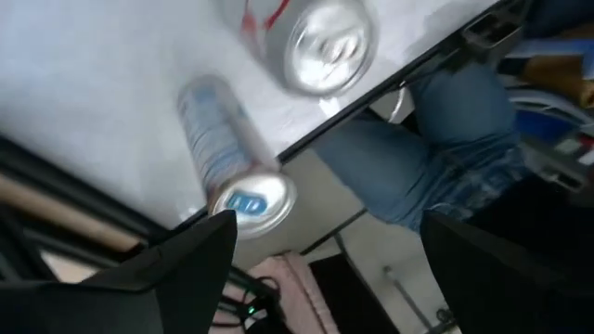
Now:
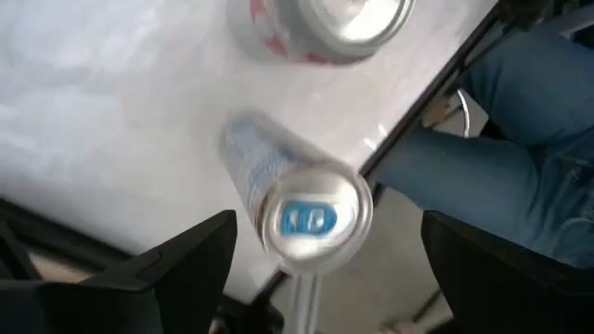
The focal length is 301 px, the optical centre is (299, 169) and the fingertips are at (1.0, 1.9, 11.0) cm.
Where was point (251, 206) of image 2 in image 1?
[205, 182]
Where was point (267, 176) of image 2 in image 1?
[225, 169]
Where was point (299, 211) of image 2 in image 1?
[242, 198]
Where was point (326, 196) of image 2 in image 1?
[263, 191]
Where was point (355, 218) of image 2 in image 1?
[279, 206]
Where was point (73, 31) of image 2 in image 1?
out of view
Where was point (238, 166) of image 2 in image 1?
[197, 139]
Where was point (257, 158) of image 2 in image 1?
[217, 143]
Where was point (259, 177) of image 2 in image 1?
[217, 165]
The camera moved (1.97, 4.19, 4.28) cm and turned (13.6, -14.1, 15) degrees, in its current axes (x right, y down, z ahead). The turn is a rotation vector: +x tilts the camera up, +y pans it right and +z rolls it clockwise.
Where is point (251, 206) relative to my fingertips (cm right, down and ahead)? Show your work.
Match in image 1: (205, 182)
Lens distortion: small
With the camera's turn undone = (205, 182) rotated by (-13.6, 14.1, -15) degrees = (295, 268)
Disparity in y = 268 - 206 = 62 px
Pixels from centre = 268 - 169 = 99 px
Depth = (focal length × move down - pixels from centre × move ahead) / disparity = (301 × 4.19 - 99 × 4.28) / 62 = (1261.19 - 423.72) / 62 = 837.47 / 62 = 13.5 cm
Right of the camera = (x - centre x) × depth / focal length = (251 - 299) × 13.5 / 301 = -2.2 cm
Down from the camera = (y - centre y) × depth / focal length = (206 - 169) × 13.5 / 301 = 1.7 cm
From the fingertips = (right, down, depth) - fingertips = (-2.2, 1.7, 13.5) - (1.0, 1.9, 11.0) = (-3.2, -0.2, 2.5) cm
Would the fingertips close on that exact spot? no
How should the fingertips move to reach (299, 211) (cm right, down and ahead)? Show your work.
Match in image 1: (242, 198)
Lens distortion: small
With the camera's turn undone = (242, 198) rotated by (-13.6, 14.1, -15) degrees = (335, 277)
Disparity in y = 277 - 211 = 66 px
Pixels from centre = 277 - 169 = 108 px
Depth = (focal length × move down - pixels from centre × move ahead) / disparity = (301 × 4.19 - 108 × 4.28) / 66 = (1261.19 - 462.24) / 66 = 798.95 / 66 = 12.1 cm
Right of the camera = (x - centre x) × depth / focal length = (299 - 299) × 12.1 / 301 = 0.0 cm
Down from the camera = (y - centre y) × depth / focal length = (211 - 169) × 12.1 / 301 = 1.7 cm
From the fingertips = (right, down, depth) - fingertips = (0.0, 1.7, 12.1) - (1.0, 1.9, 11.0) = (-1.0, -0.2, 1.1) cm
Would the fingertips close on that exact spot? maybe
